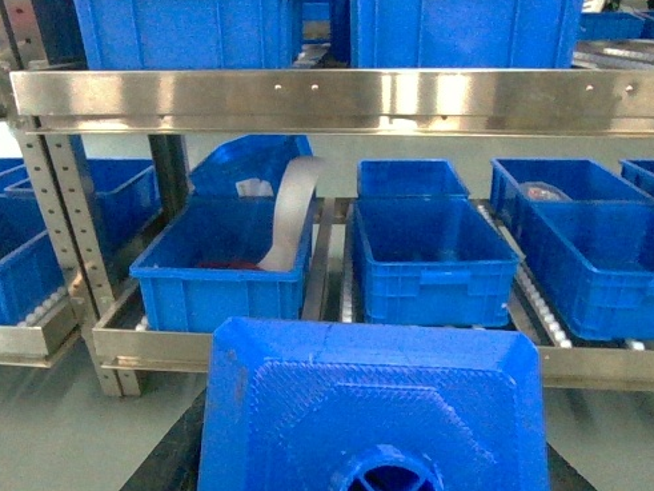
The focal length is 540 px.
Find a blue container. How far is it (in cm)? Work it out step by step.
Position in the image: (378, 451)
Edge pixels: (203, 448), (545, 448)
Size in the image = 545 − 203 = 342 px
Actual size ≈ 4.4 cm
Depth = focal length × actual size / size in the image = 540 × 4.4 / 342 = 6.9 cm
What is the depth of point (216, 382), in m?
0.074
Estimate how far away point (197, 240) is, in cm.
152.8
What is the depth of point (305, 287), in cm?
132.5
